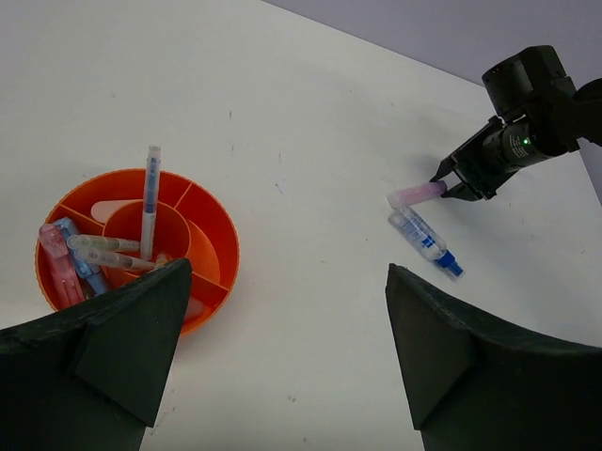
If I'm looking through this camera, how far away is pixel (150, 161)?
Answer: 10.1 inches
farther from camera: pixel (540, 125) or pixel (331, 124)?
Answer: pixel (331, 124)
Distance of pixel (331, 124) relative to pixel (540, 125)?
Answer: 10.8 inches
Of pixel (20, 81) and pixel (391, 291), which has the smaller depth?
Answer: pixel (391, 291)
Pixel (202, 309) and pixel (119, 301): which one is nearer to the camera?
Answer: pixel (119, 301)
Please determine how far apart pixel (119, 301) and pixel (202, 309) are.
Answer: 8.8 inches
